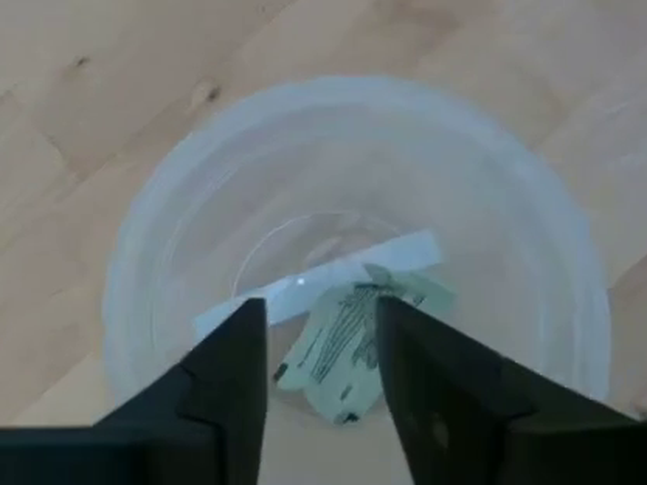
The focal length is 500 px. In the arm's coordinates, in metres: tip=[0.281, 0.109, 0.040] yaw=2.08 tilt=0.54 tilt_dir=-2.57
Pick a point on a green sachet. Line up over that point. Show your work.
Green sachet: at (352, 347)
Where the gripper would land: (309, 315)
Gap right in the picture ≈ 0.013 m
Gap up in the picture ≈ -0.010 m
Picture right, in the arm's axes = (cos(yaw), sin(yaw)) = (cos(2.08), sin(2.08)) = (-0.487, 0.873)
Picture up, in the arm's axes = (-sin(yaw), cos(yaw)) = (-0.873, -0.487)
Move = gap right * picture right + gap up * picture up = 0.013 * (-0.487, 0.873) + (-0.010) * (-0.873, -0.487) = (0.002, 0.016) m
New position = tip + move = (0.281, 0.109) + (0.002, 0.016) = (0.283, 0.125) m
Distance to move = sqrt(0.002^2 + 0.016^2) = 0.016 m
Lined up before moving (within 0.02 m)? 0.016 < 0.02, so yes
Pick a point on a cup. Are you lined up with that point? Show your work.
Cup: at (143, 251)
Where the gripper would land: (309, 315)
Gap right in the picture ≈ -0.041 m
Gap up in the picture ≈ 0.015 m
Picture right, in the arm's axes = (cos(yaw), sin(yaw)) = (cos(2.08), sin(2.08)) = (-0.487, 0.873)
Picture up, in the arm's axes = (-sin(yaw), cos(yaw)) = (-0.873, -0.487)
Move = gap right * picture right + gap up * picture up = -0.041 * (-0.487, 0.873) + 0.015 * (-0.873, -0.487) = (0.007, -0.043) m
New position = tip + move = (0.281, 0.109) + (0.007, -0.043) = (0.288, 0.066) m
Distance to move = sqrt(0.007^2 + (-0.043)^2) = 0.044 m
Lined up (within 0.02 m)? 0.044 >= 0.02, so no
